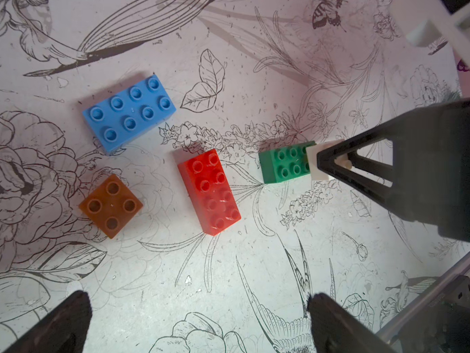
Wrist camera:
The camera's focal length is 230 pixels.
Does dragging the small orange-brown studded plastic brick located at (111, 204) rightward take it away from the middle of the image? no
If this photo were cropped to just its left half, would most of the small orange-brown studded plastic brick located at (111, 204) survive the crop? yes
